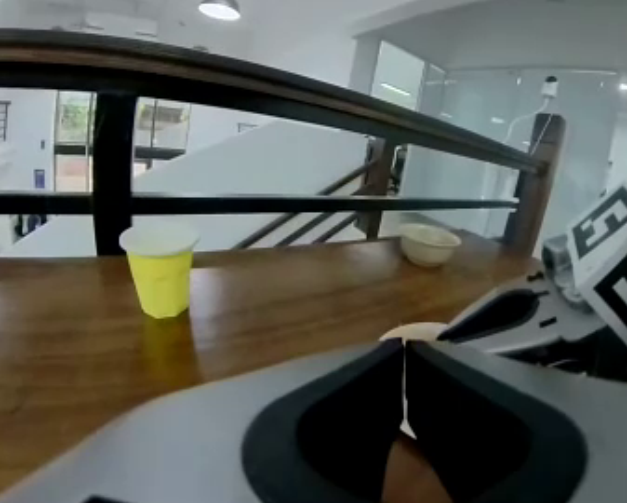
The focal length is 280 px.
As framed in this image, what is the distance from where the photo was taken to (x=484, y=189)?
2908 mm

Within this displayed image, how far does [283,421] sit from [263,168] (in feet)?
6.925

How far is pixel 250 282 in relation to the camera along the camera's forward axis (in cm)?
37.8

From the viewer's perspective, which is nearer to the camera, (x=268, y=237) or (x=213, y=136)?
(x=268, y=237)

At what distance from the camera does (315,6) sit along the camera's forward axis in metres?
2.936

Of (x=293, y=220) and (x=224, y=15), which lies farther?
(x=224, y=15)

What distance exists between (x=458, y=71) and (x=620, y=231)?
14.643ft

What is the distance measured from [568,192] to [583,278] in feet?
11.166

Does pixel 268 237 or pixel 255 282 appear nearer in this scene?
pixel 255 282

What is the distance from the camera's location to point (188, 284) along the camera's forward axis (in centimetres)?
30.0

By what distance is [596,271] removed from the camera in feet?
0.335

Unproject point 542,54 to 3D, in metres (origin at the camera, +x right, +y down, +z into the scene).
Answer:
(2.492, -2.226, 1.974)

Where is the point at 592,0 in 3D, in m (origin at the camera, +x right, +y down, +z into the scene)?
(2.385, -2.263, 1.062)

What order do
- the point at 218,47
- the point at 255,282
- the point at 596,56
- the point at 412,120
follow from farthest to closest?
the point at 218,47 > the point at 596,56 > the point at 412,120 > the point at 255,282

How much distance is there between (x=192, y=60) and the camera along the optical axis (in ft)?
1.199

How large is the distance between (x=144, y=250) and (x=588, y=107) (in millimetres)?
3707

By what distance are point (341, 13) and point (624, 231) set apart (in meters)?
3.579

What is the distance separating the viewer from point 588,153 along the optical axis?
1917 millimetres

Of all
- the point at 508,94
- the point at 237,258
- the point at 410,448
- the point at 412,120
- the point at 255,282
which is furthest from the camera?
the point at 508,94

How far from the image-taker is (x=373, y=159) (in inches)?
93.62

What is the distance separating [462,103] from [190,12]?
475.8cm

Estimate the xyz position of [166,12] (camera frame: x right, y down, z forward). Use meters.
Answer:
(-2.793, -3.773, 3.724)

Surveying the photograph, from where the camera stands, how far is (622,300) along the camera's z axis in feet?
0.312
